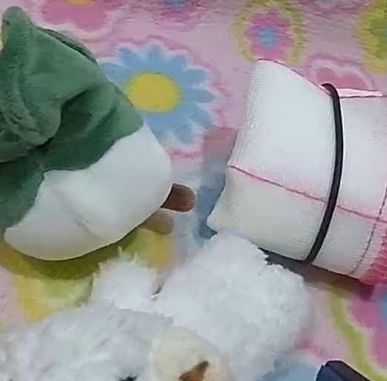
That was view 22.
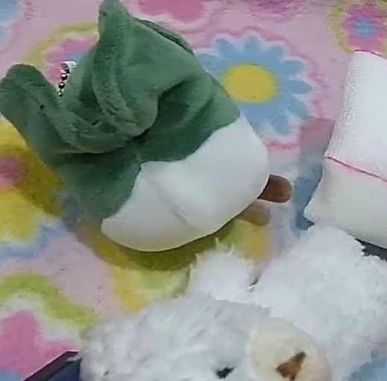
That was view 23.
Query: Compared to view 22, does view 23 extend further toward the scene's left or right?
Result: Left.
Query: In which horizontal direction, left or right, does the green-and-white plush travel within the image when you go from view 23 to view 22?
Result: Left.
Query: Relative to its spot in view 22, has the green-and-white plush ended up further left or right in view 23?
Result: Right.
